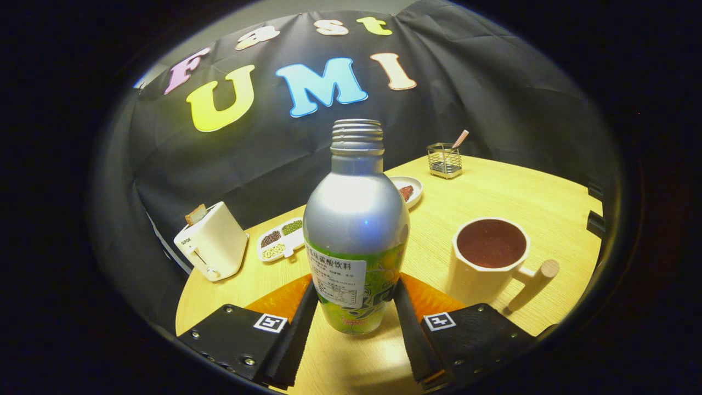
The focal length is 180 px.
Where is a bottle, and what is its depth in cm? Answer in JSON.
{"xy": [357, 214], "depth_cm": 8.2}
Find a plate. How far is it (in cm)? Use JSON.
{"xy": [401, 180], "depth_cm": 51.7}
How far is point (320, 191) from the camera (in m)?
0.09
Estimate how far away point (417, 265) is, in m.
0.25
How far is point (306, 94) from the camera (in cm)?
53.8
